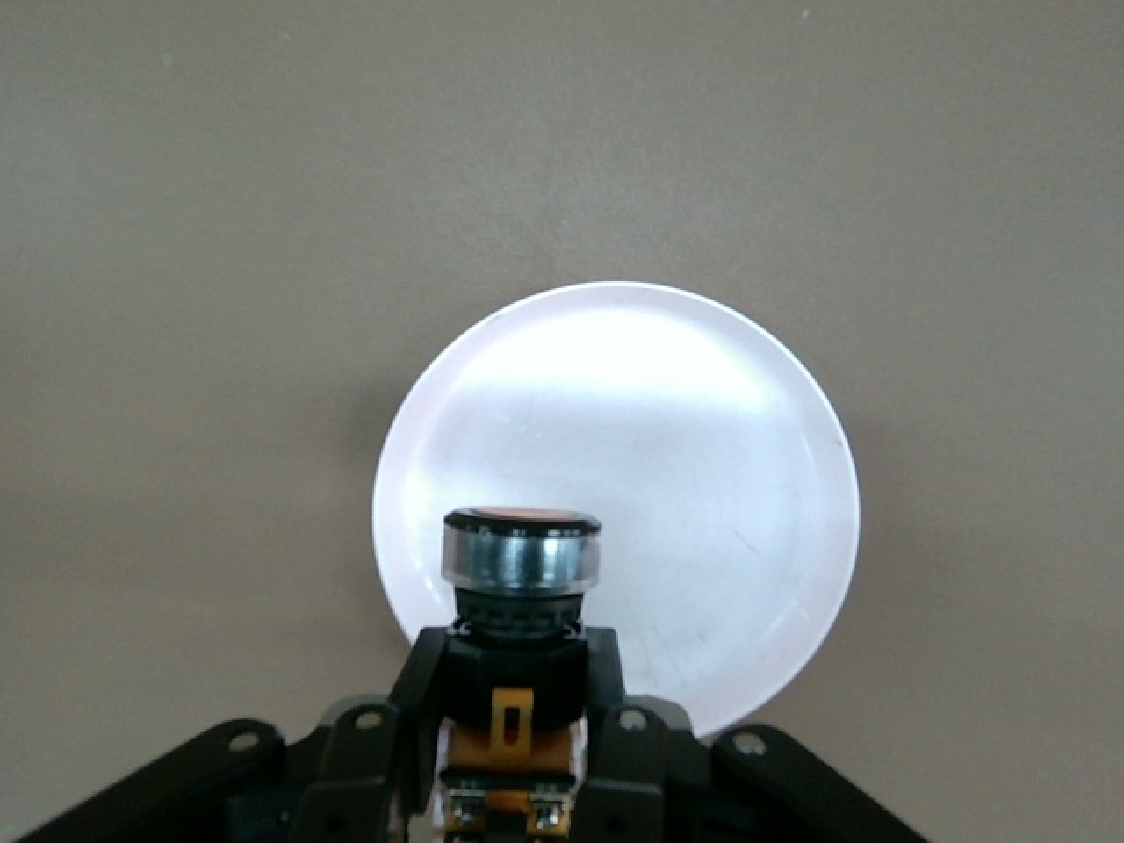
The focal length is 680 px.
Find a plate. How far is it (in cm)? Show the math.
Pixel: (634, 404)
Edge pixels: (397, 415), (853, 565)
Size in pixels = sqrt((853 - 397)**2 + (565 - 415)**2) = 480 px
Actual size ~ 18.2 cm
Distance from the camera = focal length * actual size / size in pixels = 680 * 18.2 / 480 = 25.8 cm
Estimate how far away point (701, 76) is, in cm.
25.1
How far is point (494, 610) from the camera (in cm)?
14.2
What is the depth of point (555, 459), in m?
0.267
